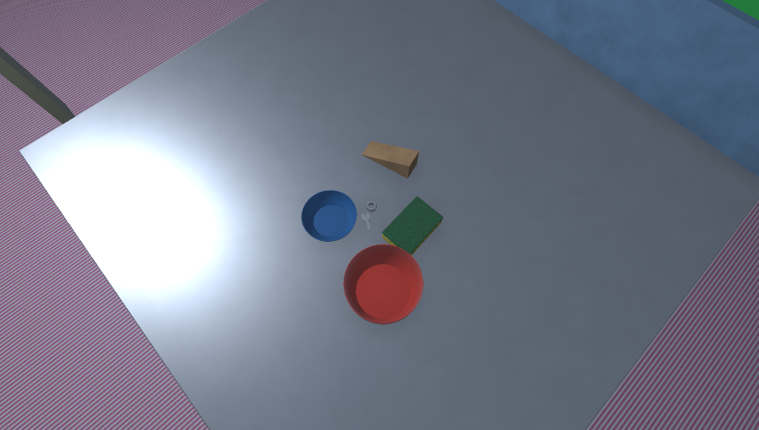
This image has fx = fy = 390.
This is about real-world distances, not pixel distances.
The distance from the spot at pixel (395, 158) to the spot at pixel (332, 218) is 184 millimetres.
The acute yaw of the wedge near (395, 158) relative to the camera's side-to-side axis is 31 degrees.
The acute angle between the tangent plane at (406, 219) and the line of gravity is 90 degrees.
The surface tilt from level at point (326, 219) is 0 degrees.
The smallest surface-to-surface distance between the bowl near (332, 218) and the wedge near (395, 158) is 117 millimetres.
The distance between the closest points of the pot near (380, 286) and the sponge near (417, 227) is 14 millimetres.
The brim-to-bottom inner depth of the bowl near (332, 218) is 31 millimetres.
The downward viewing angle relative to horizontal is 67 degrees.
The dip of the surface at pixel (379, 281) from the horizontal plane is 0 degrees.
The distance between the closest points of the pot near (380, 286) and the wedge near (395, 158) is 182 millimetres.
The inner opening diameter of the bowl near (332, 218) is 109 millimetres.
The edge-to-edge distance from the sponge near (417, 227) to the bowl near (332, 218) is 56 millimetres.
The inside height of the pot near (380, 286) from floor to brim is 71 millimetres.
